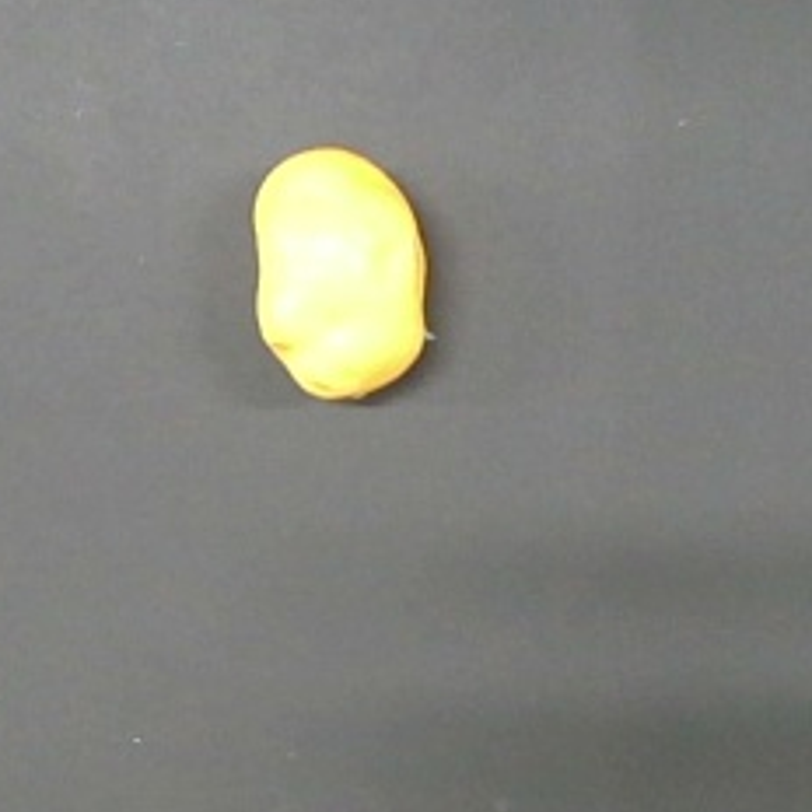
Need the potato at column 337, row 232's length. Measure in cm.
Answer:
9.4 cm
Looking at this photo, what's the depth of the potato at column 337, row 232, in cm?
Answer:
50.5 cm
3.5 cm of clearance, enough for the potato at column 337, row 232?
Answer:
nope
